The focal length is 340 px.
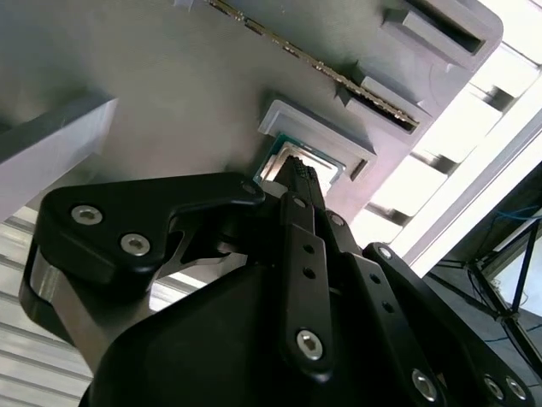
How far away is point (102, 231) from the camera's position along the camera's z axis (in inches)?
2.86

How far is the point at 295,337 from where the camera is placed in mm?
64

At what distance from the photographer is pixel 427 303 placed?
99 mm

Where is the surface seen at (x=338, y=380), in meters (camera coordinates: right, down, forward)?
(0.013, 0.035, 0.066)

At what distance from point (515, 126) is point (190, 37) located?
16.5cm

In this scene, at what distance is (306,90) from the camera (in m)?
0.16

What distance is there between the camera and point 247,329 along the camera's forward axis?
69 mm

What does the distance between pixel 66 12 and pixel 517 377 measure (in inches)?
8.18

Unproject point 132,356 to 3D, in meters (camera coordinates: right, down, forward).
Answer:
(-0.023, 0.025, 0.055)

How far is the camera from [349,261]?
0.327 ft

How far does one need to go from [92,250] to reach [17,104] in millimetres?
151

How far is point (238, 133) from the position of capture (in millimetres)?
172

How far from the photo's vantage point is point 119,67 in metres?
0.16

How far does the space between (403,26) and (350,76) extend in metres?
0.03

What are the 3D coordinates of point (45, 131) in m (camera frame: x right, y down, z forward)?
(-0.084, -0.027, 0.125)

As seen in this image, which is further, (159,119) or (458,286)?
(458,286)

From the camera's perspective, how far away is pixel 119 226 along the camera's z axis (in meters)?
0.08

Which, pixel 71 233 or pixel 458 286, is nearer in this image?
pixel 71 233

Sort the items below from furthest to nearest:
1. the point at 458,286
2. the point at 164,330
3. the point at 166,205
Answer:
the point at 458,286 > the point at 166,205 > the point at 164,330

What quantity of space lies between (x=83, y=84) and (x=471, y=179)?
210 millimetres

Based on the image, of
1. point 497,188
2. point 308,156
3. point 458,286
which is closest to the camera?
point 308,156

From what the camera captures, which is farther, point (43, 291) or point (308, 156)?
point (308, 156)

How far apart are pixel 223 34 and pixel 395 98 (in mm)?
79
